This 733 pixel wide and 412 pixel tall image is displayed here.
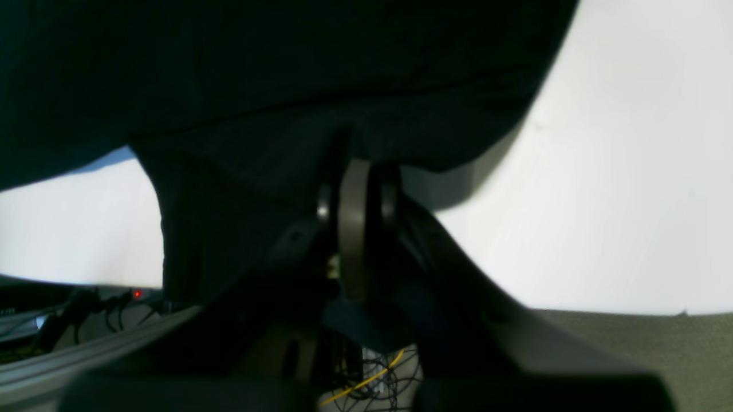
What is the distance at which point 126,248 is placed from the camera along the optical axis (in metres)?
0.237

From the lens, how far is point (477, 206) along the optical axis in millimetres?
152

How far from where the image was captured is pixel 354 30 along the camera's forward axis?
161 millimetres

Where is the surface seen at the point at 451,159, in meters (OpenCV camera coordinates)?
(0.039, -0.021, 0.143)

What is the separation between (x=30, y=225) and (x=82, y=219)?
7.8cm

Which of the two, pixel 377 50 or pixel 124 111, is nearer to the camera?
pixel 377 50

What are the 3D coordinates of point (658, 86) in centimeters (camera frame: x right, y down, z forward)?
(12.2, -5.0, 12.9)

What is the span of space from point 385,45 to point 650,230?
0.473 feet

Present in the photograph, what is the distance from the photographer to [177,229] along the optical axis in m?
0.194

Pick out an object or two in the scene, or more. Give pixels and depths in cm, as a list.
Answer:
- black cloth (257, 58): 18.1 cm

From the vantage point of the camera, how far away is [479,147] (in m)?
0.144

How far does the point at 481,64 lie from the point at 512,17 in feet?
0.087

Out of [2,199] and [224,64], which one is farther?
[2,199]

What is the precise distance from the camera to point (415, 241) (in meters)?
0.083

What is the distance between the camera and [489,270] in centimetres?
14.9

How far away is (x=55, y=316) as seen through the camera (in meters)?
0.779

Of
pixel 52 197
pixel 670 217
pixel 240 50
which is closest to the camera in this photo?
pixel 670 217

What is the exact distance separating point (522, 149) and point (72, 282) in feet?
1.142
